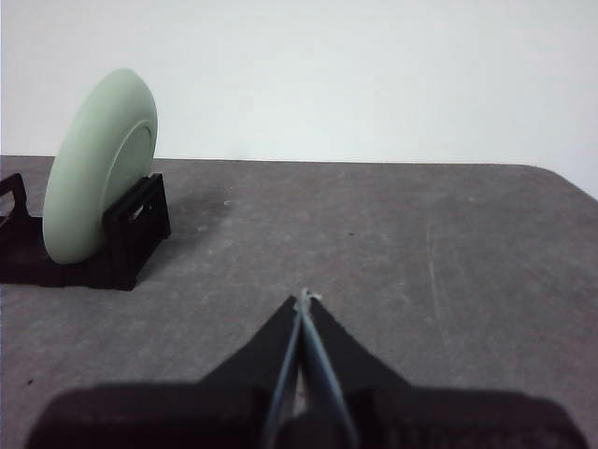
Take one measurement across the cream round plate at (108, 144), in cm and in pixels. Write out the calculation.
Physical size ≈ 17.7 cm
Edge pixels: (54, 259), (143, 82)
Apparent size = √((143 − 54)² + (259 − 82)²) = 198 px
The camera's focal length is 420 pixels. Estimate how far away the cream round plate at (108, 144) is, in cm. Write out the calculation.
Depth = focal length × physical size ÷ apparent size = 420 × 17.7 ÷ 198 = 37.5 cm
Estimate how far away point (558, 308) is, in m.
0.389
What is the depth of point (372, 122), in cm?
72.9
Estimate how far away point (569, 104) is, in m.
0.700
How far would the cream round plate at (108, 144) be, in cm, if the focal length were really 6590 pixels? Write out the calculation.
Depth = focal length × physical size ÷ apparent size = 6590 × 17.7 ÷ 198 = 589.1 cm
